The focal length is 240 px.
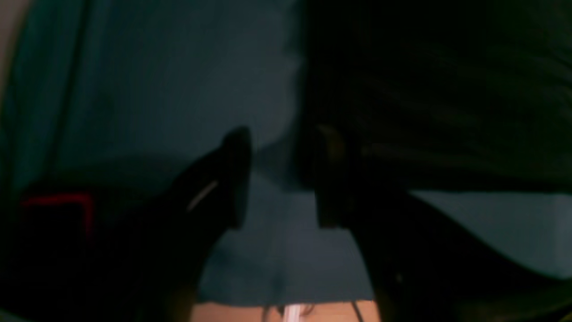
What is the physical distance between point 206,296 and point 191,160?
0.242 feet

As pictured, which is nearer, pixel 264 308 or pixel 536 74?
pixel 264 308

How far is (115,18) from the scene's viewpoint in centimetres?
12.4

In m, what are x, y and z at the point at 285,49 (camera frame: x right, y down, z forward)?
(-0.003, -0.069, 0.146)

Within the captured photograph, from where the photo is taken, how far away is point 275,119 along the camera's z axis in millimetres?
143

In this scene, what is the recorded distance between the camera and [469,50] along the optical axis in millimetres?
182

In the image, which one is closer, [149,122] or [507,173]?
[149,122]

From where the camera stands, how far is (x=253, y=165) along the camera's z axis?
0.138 metres

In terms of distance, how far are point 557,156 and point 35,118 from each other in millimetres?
366

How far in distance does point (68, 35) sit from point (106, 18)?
0.065 feet

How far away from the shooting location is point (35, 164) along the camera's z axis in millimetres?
113

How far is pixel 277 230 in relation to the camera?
141mm

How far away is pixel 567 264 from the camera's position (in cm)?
21.0

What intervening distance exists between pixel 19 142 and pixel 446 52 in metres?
0.259

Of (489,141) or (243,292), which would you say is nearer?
(243,292)

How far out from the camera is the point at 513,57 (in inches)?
7.61

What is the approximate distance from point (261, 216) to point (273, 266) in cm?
3.0

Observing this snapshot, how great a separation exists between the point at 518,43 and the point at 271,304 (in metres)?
0.273

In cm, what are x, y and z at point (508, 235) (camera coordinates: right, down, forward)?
(17.4, 5.8, 19.1)

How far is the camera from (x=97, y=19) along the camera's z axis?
12.2 cm

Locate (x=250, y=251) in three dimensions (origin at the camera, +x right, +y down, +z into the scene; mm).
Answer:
(-22, 49, 136)
